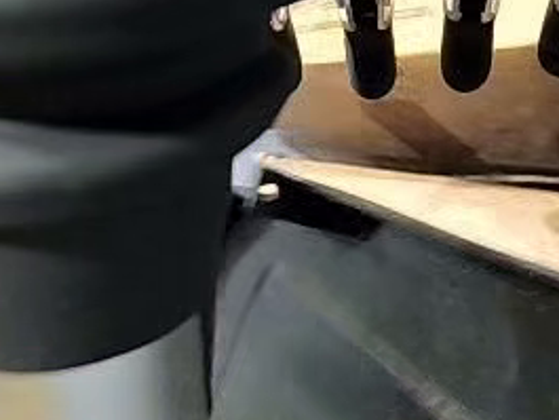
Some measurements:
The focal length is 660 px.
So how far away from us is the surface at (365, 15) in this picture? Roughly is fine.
15 cm
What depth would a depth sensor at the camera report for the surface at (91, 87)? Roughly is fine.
6 cm
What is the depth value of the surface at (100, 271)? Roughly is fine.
7 cm
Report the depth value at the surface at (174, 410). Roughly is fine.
8 cm
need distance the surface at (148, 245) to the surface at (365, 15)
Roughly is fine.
10 cm
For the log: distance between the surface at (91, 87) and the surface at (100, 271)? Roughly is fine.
2 cm
